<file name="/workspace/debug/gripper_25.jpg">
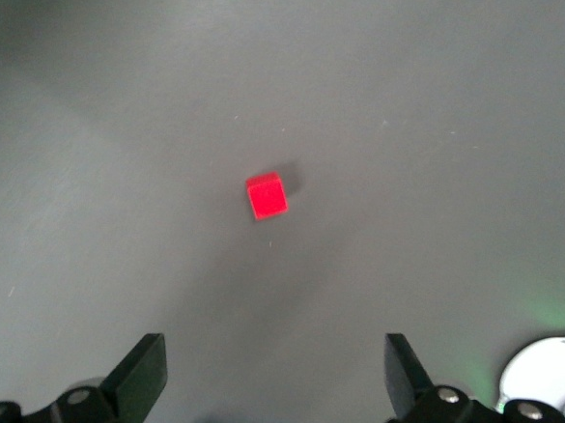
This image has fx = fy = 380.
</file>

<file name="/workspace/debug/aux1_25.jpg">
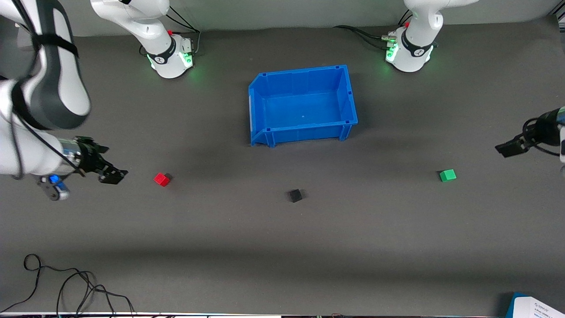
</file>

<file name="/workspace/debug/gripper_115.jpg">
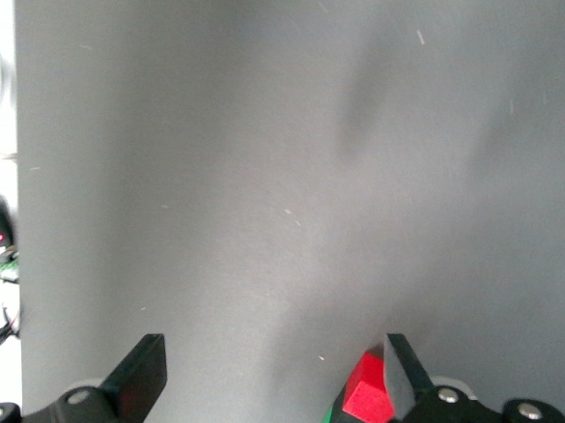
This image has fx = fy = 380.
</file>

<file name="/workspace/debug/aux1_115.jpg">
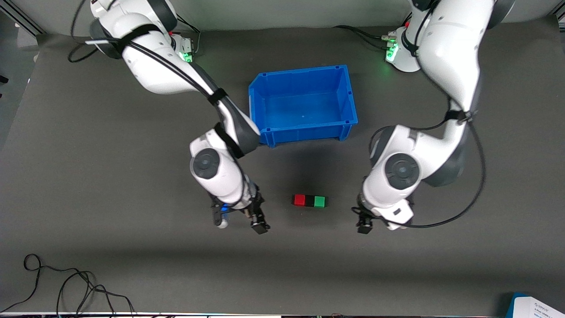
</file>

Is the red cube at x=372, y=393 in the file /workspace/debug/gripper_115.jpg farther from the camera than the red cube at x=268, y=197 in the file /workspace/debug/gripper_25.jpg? No.
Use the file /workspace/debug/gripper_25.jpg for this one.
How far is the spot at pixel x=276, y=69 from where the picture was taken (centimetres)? 37.9
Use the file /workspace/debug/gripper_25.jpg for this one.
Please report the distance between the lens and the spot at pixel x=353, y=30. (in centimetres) 37.7
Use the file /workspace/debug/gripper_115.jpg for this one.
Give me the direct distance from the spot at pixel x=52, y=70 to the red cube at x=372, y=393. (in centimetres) 36.0
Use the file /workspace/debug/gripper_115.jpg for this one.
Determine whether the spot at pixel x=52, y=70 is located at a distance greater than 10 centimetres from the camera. Yes.
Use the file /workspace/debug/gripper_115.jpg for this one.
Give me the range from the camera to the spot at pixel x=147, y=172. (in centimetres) 31.0
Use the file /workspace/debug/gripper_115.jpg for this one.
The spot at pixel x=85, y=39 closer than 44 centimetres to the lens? Yes.
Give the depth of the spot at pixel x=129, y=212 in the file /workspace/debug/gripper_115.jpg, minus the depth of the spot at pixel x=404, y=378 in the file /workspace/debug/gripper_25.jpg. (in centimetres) 21.0
